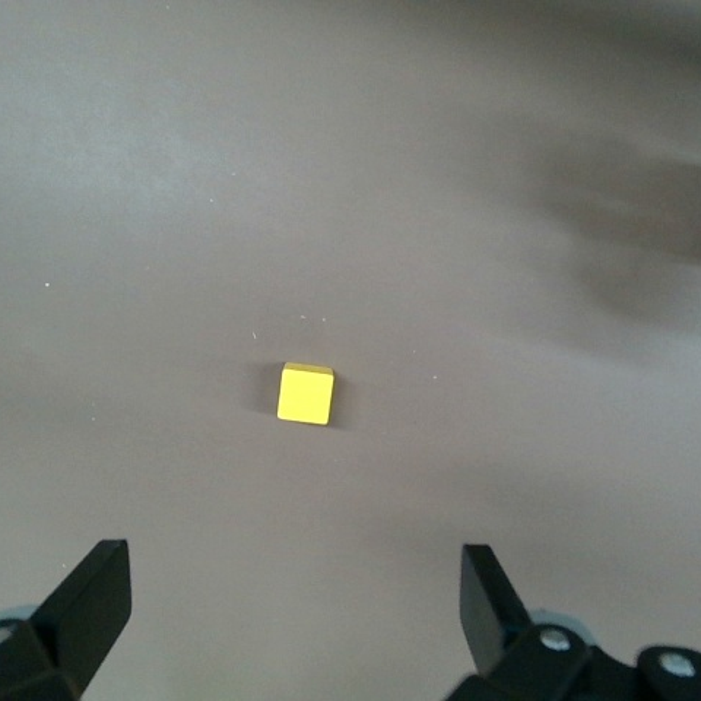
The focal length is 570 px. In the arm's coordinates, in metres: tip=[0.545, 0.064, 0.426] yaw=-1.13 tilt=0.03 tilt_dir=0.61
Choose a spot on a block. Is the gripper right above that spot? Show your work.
Block: pixel (307, 396)
Spot straight below the gripper: (325, 378)
Gap right in the picture ≈ -0.017 m
Gap up in the picture ≈ -0.016 m
Picture right, in the arm's axes = (cos(yaw), sin(yaw)) = (cos(-1.13), sin(-1.13)) = (0.427, -0.904)
Picture up, in the arm's axes = (-sin(yaw), cos(yaw)) = (0.904, 0.427)
Move = gap right × picture right + gap up × picture up = -0.017 × (0.427, -0.904) + (-0.016) × (0.904, 0.427) = (-0.022, 0.009) m
Goal = tip + move = (0.545, 0.064) + (-0.022, 0.009) = (0.523, 0.073) m
Distance to move = √((-0.022)² + 0.009²) = 0.024 m
Lined up (within 0.02 m)? 0.024 ≥ 0.02, so no
